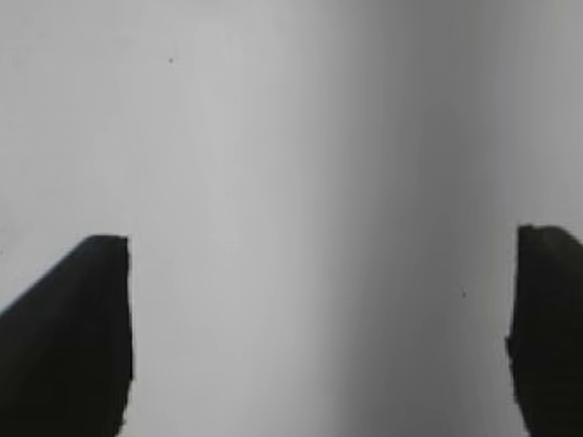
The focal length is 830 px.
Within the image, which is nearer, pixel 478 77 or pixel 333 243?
pixel 478 77

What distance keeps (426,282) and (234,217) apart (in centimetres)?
6.3

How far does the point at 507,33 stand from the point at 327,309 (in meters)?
0.104

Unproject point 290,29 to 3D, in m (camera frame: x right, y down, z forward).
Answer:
(0.000, -0.051, 0.219)

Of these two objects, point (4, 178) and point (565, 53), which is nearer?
point (565, 53)

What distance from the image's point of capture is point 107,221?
253 mm

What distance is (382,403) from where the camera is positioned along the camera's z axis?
11.29 inches

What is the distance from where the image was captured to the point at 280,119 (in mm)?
233

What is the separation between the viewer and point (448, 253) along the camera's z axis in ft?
0.836

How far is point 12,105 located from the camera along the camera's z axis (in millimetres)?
234

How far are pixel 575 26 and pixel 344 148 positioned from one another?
0.235 feet

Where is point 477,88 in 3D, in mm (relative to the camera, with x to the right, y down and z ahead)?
(51, -36, 226)

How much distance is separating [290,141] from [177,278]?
0.059 meters

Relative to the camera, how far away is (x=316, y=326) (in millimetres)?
271

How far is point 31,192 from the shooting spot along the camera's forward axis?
9.78 inches

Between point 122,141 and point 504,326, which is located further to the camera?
point 504,326

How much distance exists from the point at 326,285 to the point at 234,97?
69 mm

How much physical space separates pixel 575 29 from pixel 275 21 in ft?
0.264

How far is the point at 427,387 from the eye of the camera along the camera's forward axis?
28.3 cm

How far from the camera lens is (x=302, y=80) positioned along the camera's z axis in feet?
0.743

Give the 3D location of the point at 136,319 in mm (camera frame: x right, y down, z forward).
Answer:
(-49, 31, 271)
